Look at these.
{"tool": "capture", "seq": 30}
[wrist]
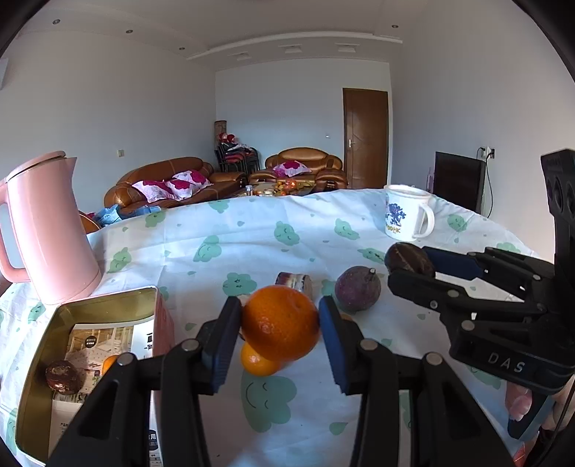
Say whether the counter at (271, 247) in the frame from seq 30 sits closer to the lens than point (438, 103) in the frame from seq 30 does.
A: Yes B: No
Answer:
A: Yes
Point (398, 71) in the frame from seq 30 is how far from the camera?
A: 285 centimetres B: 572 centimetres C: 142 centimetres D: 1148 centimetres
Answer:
A: 285 centimetres
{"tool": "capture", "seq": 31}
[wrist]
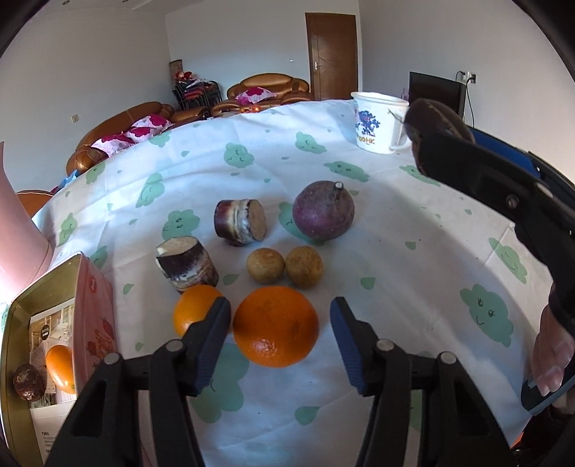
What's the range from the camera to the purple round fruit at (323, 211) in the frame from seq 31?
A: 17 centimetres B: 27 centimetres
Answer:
A: 17 centimetres
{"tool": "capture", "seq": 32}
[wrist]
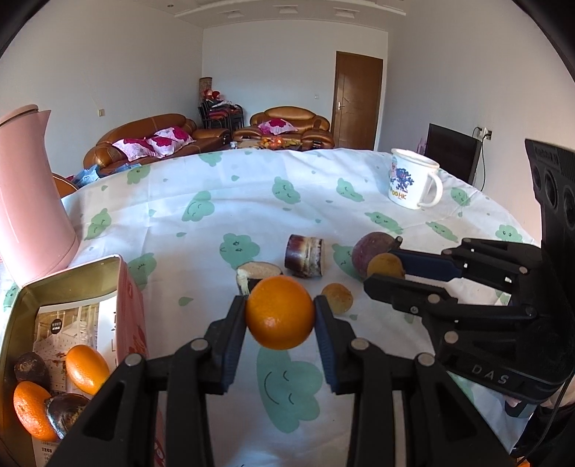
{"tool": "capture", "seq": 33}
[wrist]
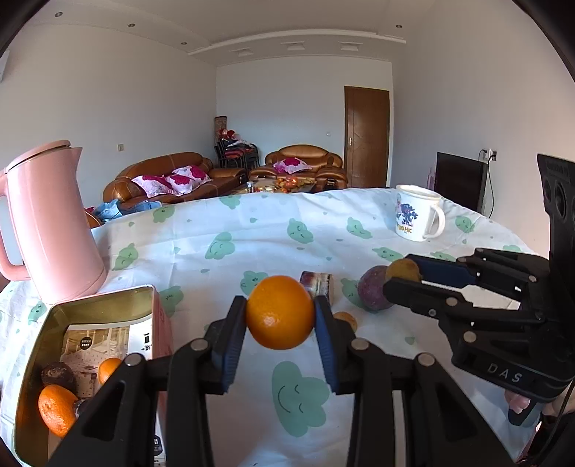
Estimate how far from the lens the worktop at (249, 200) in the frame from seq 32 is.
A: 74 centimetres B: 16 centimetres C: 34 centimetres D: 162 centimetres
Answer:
C: 34 centimetres
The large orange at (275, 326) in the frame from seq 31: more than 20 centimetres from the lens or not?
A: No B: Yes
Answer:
A: No
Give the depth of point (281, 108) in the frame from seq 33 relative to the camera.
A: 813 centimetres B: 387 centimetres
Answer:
B: 387 centimetres
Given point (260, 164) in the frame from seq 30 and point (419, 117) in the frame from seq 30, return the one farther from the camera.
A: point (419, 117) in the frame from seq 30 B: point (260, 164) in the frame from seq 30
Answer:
B: point (260, 164) in the frame from seq 30
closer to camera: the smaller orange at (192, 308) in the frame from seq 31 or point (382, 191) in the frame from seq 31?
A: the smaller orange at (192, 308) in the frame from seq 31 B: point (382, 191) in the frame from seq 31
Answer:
A: the smaller orange at (192, 308) in the frame from seq 31
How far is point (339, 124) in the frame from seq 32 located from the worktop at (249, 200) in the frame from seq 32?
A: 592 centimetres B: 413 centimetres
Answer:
B: 413 centimetres
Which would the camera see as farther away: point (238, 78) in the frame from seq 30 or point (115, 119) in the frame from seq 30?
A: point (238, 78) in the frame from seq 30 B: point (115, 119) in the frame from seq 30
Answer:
A: point (238, 78) in the frame from seq 30
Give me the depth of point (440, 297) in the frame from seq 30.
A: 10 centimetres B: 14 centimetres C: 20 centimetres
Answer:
A: 10 centimetres
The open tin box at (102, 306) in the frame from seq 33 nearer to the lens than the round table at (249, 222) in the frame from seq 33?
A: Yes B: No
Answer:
A: Yes
